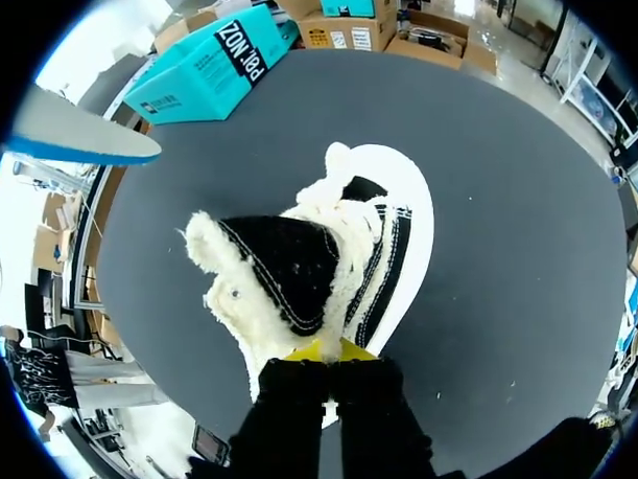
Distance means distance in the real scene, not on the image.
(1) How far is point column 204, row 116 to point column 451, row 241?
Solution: 0.431 m.
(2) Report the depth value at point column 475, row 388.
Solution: 0.142 m.
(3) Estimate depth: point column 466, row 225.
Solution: 0.188 m.
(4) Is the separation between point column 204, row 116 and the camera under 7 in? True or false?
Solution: False.
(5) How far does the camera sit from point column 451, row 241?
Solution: 0.189 m.
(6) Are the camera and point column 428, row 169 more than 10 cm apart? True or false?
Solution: True.
